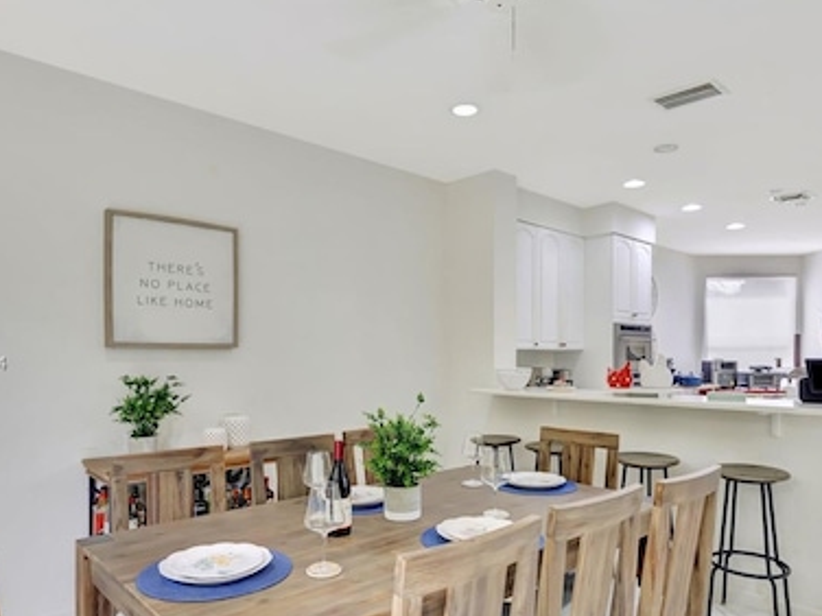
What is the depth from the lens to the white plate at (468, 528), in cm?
172.8
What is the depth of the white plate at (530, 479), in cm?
233.4
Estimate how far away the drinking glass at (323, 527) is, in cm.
150.5
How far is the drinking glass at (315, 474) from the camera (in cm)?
165.7
